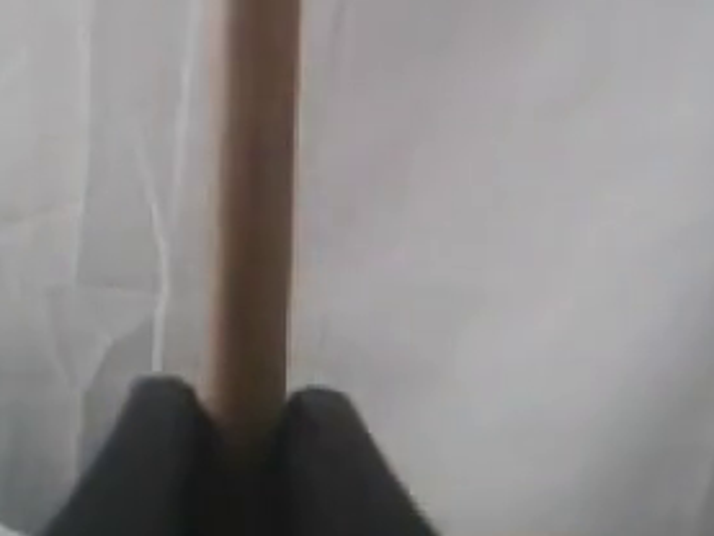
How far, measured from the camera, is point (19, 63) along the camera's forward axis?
0.499 meters

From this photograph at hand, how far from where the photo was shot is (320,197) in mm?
471

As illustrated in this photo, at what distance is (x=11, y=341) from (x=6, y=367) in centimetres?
1.6

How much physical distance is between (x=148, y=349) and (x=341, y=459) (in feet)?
1.474

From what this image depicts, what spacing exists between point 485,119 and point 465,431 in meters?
0.126

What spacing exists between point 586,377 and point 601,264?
4.5 cm

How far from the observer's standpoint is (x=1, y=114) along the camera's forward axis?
514 millimetres

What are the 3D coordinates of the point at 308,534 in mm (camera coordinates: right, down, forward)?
(-3, 18, 90)

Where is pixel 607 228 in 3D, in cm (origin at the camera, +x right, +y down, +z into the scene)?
(8.2, -1.4, 43.1)

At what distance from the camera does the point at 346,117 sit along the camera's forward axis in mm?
451

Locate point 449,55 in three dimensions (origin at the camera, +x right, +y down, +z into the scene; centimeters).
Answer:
(3.1, -7.1, 42.4)

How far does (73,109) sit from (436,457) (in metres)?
0.197

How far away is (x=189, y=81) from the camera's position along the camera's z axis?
470 millimetres

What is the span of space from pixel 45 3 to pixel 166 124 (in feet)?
0.221

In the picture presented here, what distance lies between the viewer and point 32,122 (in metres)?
0.509

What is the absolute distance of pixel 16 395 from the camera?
0.584m

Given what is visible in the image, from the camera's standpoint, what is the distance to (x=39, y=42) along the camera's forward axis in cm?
49.0

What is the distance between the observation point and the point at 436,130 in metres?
0.439
